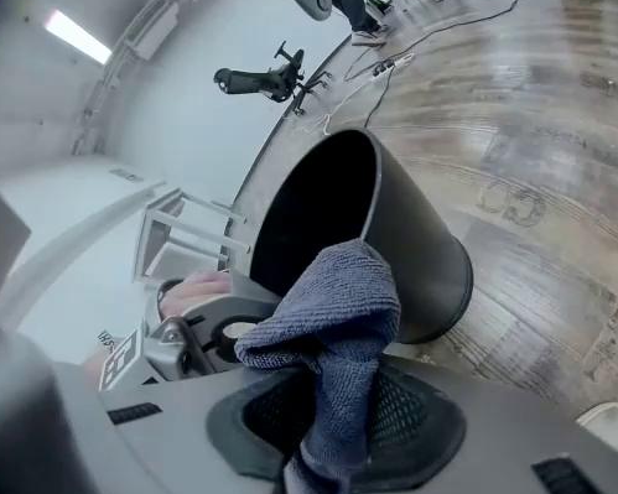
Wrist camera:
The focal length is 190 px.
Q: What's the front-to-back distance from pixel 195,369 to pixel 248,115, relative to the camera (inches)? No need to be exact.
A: 107 inches
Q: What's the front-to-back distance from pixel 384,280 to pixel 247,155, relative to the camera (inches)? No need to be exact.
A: 122 inches
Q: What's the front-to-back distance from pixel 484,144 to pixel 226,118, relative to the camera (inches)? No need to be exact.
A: 99 inches
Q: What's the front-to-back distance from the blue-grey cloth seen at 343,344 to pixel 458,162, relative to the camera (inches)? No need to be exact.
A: 9 inches
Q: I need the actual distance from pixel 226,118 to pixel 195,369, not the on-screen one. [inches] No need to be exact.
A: 146 inches
